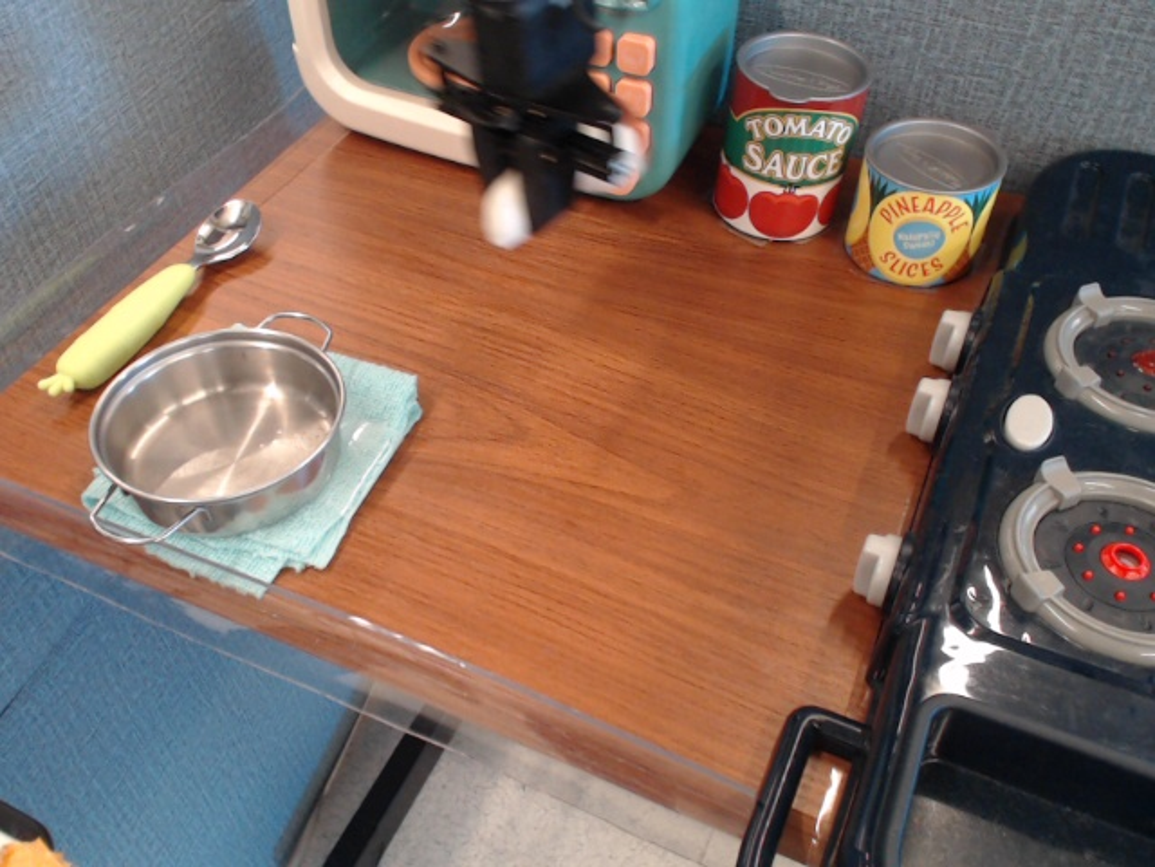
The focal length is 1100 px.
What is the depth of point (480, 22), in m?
0.42
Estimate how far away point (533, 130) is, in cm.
44.8
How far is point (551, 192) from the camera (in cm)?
45.2
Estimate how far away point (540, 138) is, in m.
0.44
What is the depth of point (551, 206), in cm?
46.0
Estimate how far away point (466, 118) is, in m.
0.46
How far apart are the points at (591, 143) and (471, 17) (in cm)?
6.6
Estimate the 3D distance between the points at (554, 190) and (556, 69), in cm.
5.4
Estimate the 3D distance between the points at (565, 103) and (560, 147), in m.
0.02
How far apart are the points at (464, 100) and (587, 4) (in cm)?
7.0
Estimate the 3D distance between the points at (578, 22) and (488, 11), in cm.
3.9
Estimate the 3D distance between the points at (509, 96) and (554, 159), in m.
0.03
